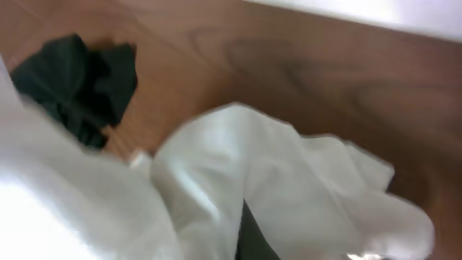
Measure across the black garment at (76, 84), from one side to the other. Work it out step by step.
Actual span ≈ 16.2 cm
Opposite edges: (51, 116), (105, 49)
Span in pixels = √((105 - 51)² + (116 - 49)²) = 86 px
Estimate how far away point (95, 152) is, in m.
0.386
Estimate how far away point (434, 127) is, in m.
0.243
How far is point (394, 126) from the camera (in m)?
0.256
